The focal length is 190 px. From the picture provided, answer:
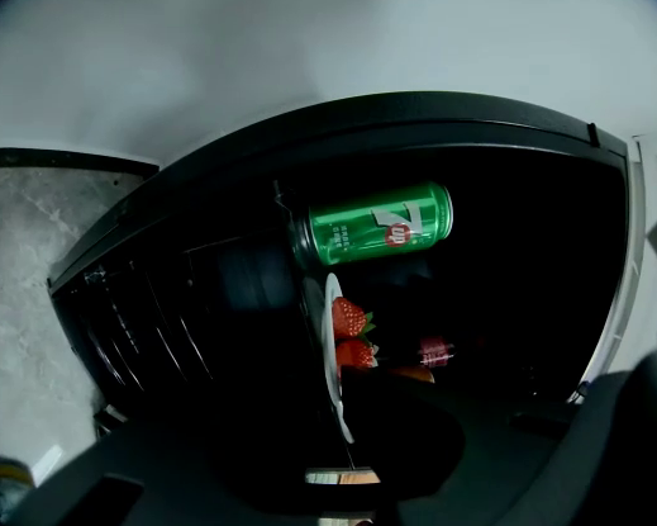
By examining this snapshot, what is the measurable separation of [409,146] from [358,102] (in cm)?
3.2

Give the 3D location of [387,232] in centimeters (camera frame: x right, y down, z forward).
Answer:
(4.1, -2.1, 12.8)

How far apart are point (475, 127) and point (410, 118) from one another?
0.037 m

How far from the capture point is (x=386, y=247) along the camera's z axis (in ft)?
0.442

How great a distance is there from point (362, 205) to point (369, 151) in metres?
0.043

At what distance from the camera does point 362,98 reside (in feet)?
0.247

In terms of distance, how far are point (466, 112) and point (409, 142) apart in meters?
0.038

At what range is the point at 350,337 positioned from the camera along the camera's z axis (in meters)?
0.140

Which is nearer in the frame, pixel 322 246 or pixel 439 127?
pixel 439 127

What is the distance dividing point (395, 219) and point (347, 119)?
0.070m

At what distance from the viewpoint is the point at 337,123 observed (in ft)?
0.261

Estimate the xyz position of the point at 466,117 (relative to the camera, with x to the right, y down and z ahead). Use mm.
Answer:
(71, -75, 72)

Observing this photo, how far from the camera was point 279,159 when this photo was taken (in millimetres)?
87

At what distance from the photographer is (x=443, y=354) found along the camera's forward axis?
252 millimetres

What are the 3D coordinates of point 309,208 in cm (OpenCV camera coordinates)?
(-1.3, -3.8, 13.0)

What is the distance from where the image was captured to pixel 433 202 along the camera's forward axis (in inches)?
4.78

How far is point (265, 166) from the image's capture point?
0.289ft

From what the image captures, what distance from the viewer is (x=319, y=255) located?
0.443 ft
